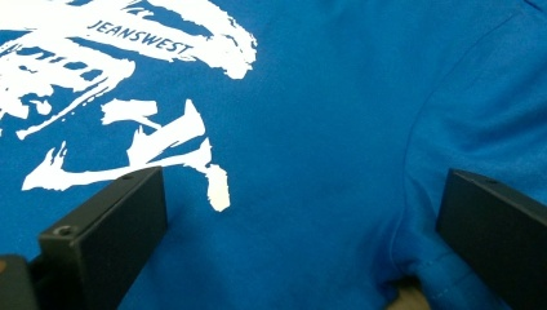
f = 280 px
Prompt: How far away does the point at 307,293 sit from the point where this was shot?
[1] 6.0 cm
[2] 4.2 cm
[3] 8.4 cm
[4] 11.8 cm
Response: 3

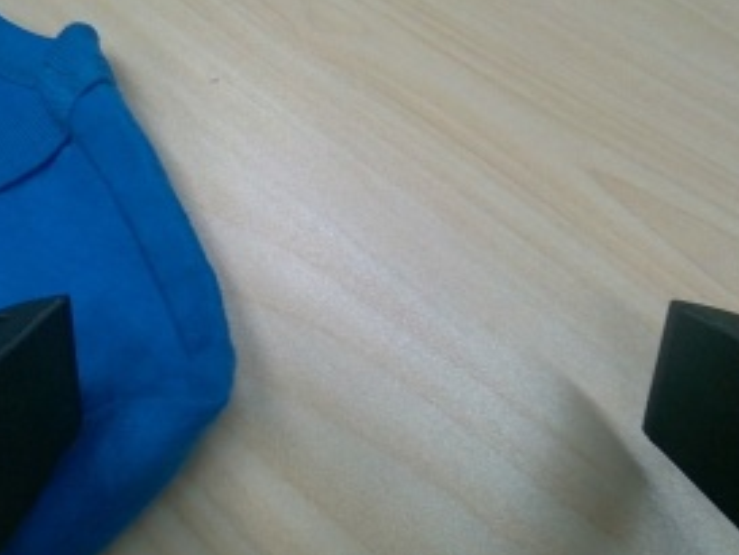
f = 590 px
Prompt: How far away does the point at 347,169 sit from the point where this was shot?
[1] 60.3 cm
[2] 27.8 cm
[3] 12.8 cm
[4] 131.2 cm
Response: 3

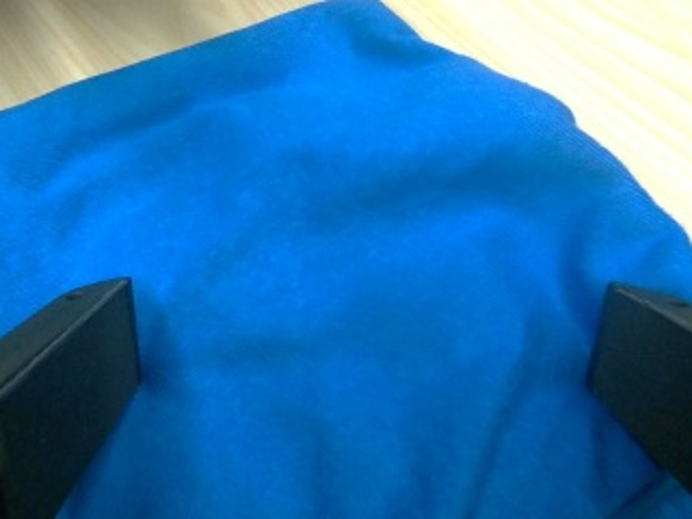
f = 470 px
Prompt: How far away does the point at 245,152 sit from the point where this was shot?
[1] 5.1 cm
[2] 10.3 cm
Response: 2

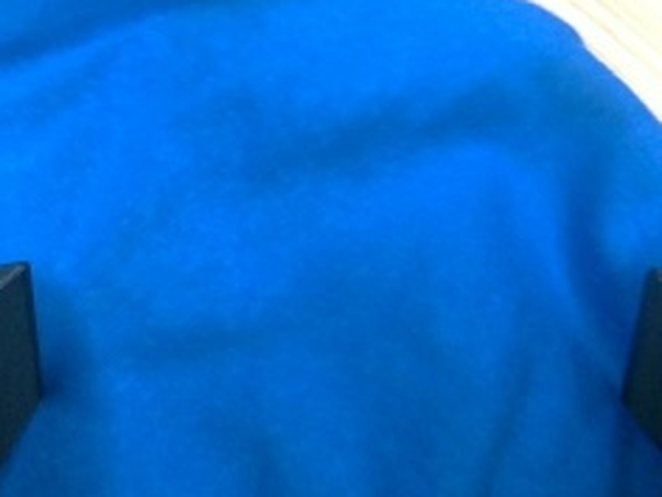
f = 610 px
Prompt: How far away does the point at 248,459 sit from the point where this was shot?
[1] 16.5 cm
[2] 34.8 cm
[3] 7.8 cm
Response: 3

